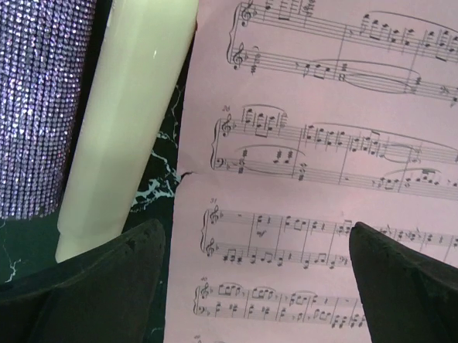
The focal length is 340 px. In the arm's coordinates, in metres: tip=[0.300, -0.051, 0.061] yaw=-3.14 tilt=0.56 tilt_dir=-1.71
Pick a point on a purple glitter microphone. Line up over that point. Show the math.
Purple glitter microphone: at (31, 31)
Spot straight below the gripper: (249, 194)
Gap right in the image ≈ -0.086 m
Gap up in the image ≈ 0.081 m
Image right, in the arm's axes = (cos(yaw), sin(yaw)) = (cos(-3.14), sin(-3.14)) = (-1.000, -0.002)
Image up, in the arm's axes = (-sin(yaw), cos(yaw)) = (0.002, -1.000)
Move = gap right × image right + gap up × image up = -0.086 × (-1.000, -0.002) + 0.081 × (0.002, -1.000) = (0.086, -0.081) m
Goal = tip + move = (0.300, -0.051) + (0.086, -0.081) = (0.386, -0.132) m
Distance to move = √(0.086² + (-0.081)²) = 0.118 m
Lined up before the move (within 0.02 m)? 0.118 ≥ 0.02, so no
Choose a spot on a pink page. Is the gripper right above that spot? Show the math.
Pink page: at (372, 106)
Spot straight below the gripper: (249, 194)
Gap right in the image ≈ 0.067 m
Gap up in the image ≈ 0.049 m
Image right, in the arm's axes = (cos(yaw), sin(yaw)) = (cos(-3.14), sin(-3.14)) = (-1.000, -0.002)
Image up, in the arm's axes = (-sin(yaw), cos(yaw)) = (0.002, -1.000)
Move = gap right × image right + gap up × image up = 0.067 × (-1.000, -0.002) + 0.049 × (0.002, -1.000) = (-0.067, -0.049) m
Goal = tip + move = (0.300, -0.051) + (-0.067, -0.049) = (0.233, -0.100) m
Distance to move = √((-0.067)² + (-0.049)²) = 0.083 m
Lined up (within 0.02 m)? 0.083 ≥ 0.02, so no
